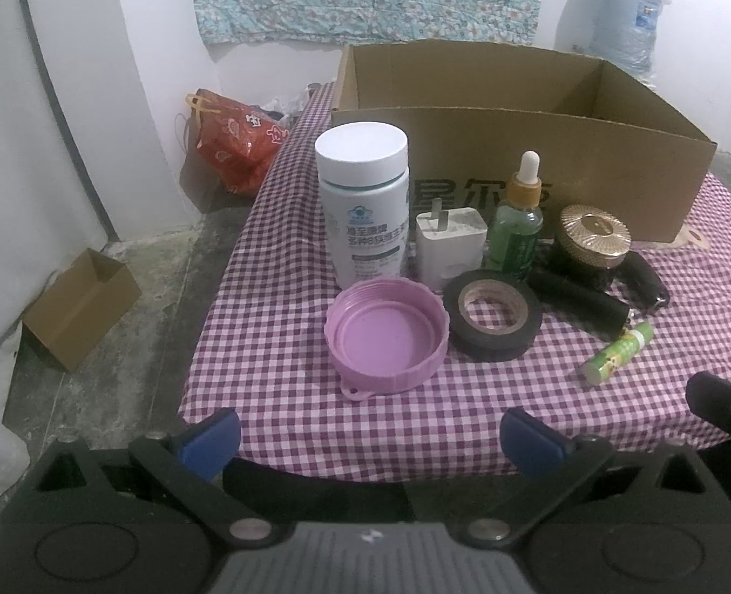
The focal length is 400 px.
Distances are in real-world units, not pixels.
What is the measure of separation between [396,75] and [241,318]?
1.072ft

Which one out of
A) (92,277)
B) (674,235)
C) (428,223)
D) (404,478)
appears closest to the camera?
(404,478)

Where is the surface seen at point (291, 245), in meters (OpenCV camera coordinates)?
(-0.059, -0.041, 0.324)

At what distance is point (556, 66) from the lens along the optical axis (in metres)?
0.390

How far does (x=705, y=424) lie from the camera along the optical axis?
19.6 cm

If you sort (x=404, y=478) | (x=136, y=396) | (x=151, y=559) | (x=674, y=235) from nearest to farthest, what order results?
(x=151, y=559), (x=404, y=478), (x=674, y=235), (x=136, y=396)

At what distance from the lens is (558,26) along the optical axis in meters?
1.232

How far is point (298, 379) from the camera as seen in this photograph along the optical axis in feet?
0.790

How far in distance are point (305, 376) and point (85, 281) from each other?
3.226ft

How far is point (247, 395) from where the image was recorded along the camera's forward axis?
0.234 metres

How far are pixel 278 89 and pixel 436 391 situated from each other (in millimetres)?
1506

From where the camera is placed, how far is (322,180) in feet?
0.732

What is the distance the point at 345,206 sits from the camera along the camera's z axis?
0.225m

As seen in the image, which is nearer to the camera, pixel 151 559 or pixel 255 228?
pixel 151 559

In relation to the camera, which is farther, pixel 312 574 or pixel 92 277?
pixel 92 277

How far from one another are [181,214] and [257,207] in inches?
34.22

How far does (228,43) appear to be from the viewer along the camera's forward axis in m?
1.237

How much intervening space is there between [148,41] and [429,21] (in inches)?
38.62

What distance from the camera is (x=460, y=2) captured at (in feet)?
3.935

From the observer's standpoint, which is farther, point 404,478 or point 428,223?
point 428,223

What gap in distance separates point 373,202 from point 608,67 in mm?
390

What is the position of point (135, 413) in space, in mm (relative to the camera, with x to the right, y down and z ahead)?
(-470, 230, 714)

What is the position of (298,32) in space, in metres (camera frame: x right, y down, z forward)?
(-0.245, -0.969, 1.257)
